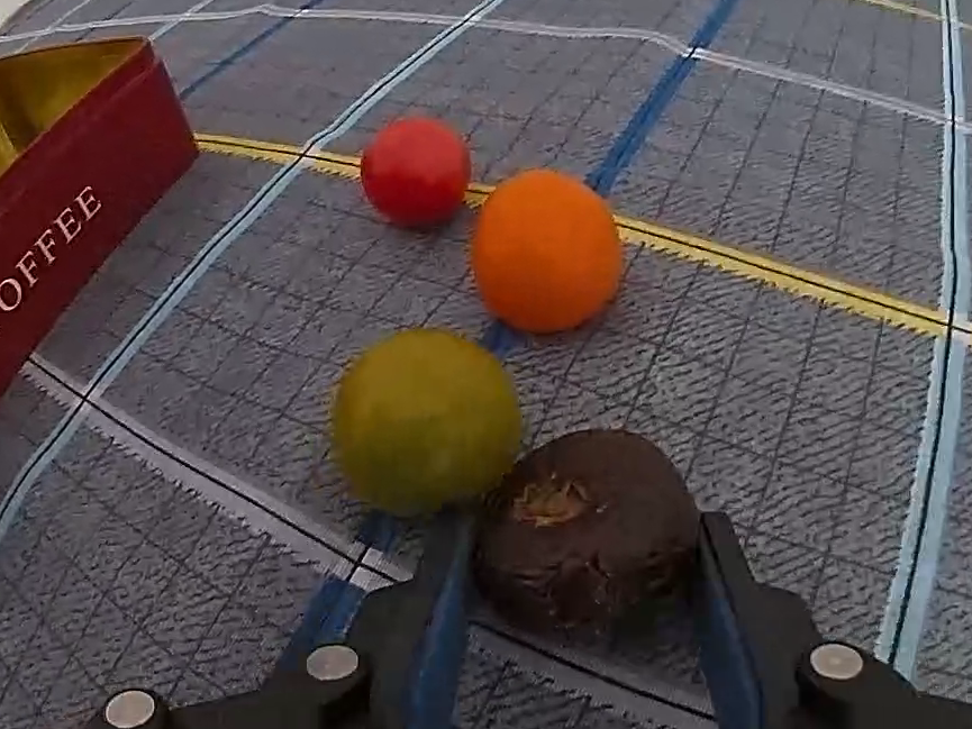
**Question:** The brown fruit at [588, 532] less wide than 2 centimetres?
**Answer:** nope

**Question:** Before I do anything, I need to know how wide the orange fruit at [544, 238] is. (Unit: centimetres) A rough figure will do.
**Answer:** 3 centimetres

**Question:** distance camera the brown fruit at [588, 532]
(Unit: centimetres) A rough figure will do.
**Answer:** 10 centimetres

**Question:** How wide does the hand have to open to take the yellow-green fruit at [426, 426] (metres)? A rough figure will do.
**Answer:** 0.03 metres

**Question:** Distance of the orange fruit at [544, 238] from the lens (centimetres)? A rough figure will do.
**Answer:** 15 centimetres

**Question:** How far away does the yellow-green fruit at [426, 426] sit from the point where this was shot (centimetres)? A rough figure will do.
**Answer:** 12 centimetres

